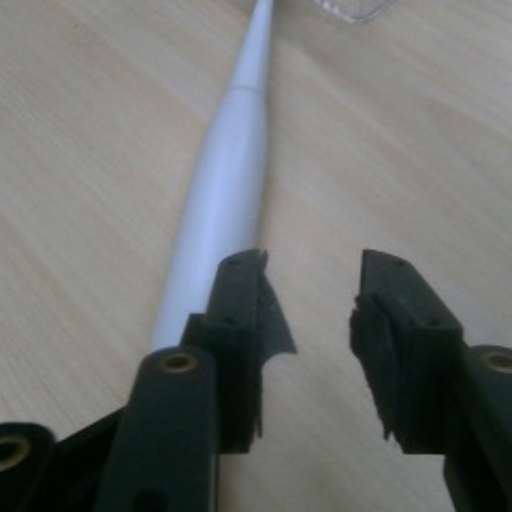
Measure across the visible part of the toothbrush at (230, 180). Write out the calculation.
Physical span ≈ 2.4 cm
Endpoints: (195, 171), (261, 188)
Span in pixels = √((261 − 195)² + (188 − 171)²) = 68 px
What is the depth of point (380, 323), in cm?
8.5
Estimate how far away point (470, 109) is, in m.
0.178
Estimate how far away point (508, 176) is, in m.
0.165
